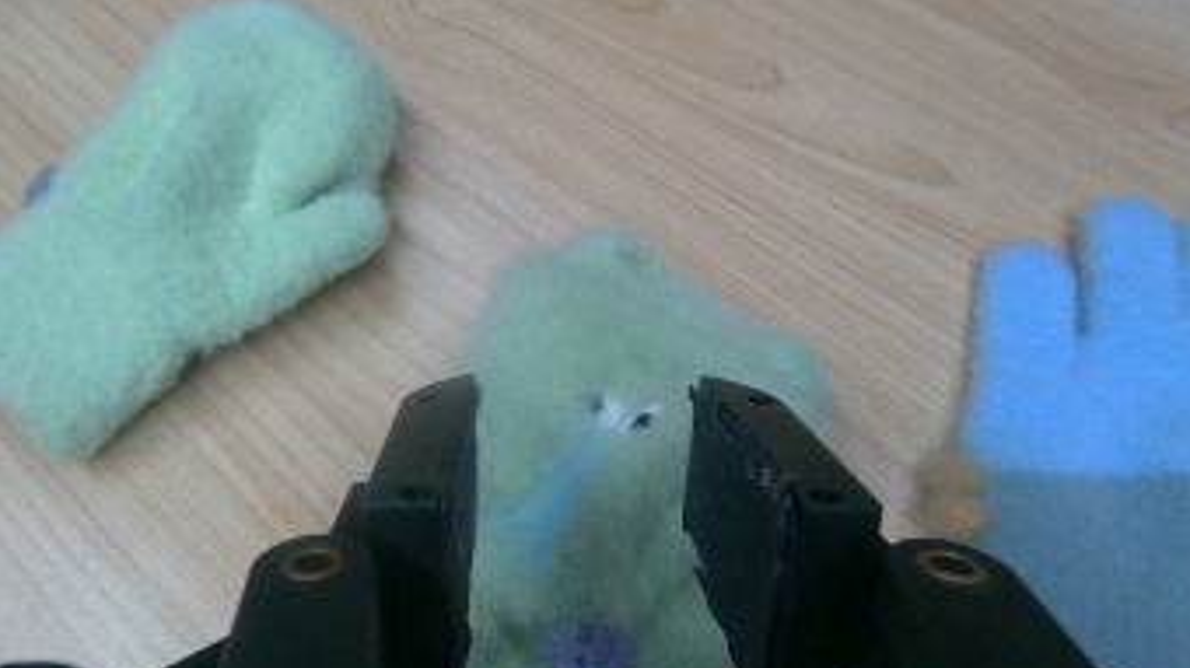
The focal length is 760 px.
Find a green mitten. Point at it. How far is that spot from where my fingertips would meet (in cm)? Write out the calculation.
Where the fingertips would meet: at (570, 453), depth ≈ 11.2 cm
Green mitten: at (208, 208), depth ≈ 16.8 cm
Forward = object depth − fingertip depth = 16.8 − 11.2 = 5.6 cm
Right of the fingertips ≈ -7.5 cm
Down from the fingertips ≈ -5.1 cm
Total distance = √(forward² + right² + down²) = √(5.6² + (-7.5)² + (-5.1)²) = 10.7 cm
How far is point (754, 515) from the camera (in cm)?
8.1
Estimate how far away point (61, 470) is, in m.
0.16
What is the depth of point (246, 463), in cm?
16.4
